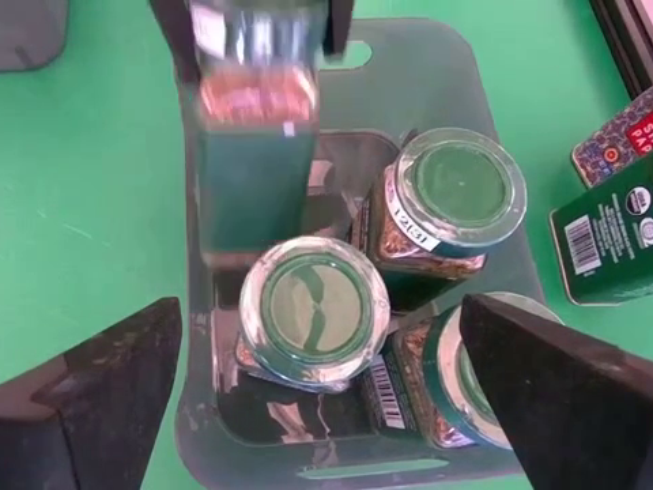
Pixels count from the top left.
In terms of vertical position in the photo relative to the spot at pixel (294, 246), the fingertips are further down.
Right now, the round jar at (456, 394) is 5.0 cm from the gripper tips.
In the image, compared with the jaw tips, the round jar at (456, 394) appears lower.
